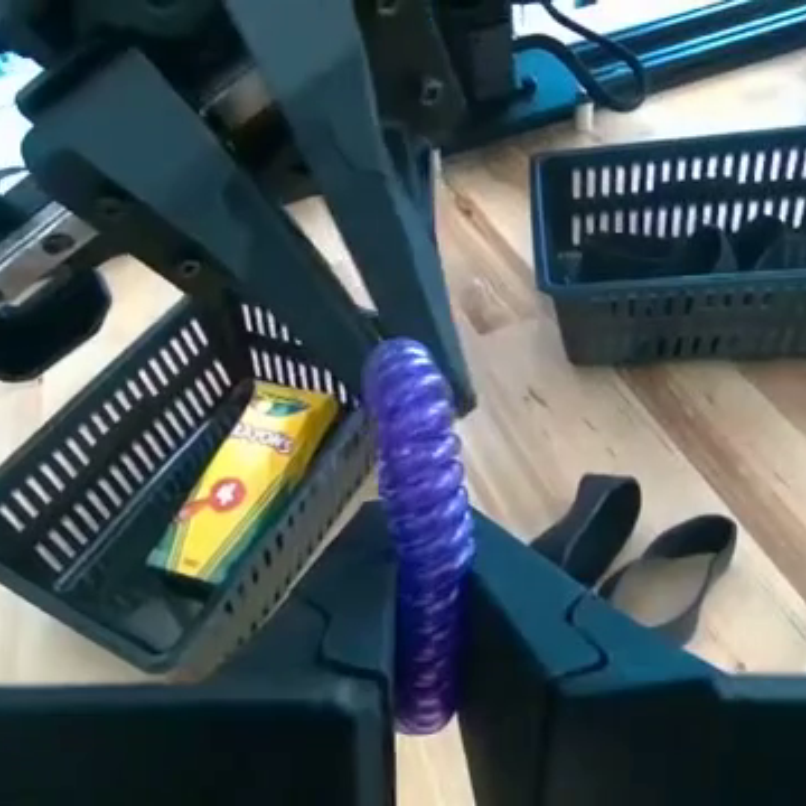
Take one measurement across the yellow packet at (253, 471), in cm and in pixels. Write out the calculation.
Actual size ≈ 9.1 cm
Edges: (188, 577), (303, 391)
Size in the image = √((303 − 188)² + (577 − 391)²) = 219 px
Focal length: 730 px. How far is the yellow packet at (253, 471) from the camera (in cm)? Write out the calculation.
Depth = focal length × actual size ÷ size in the image = 730 × 9.1 ÷ 219 = 30.3 cm
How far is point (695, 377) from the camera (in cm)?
30.6
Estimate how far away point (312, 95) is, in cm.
12.0
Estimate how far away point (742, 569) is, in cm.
24.2
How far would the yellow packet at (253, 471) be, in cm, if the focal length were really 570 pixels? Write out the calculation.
Depth = focal length × actual size ÷ size in the image = 570 × 9.1 ÷ 219 = 23.7 cm
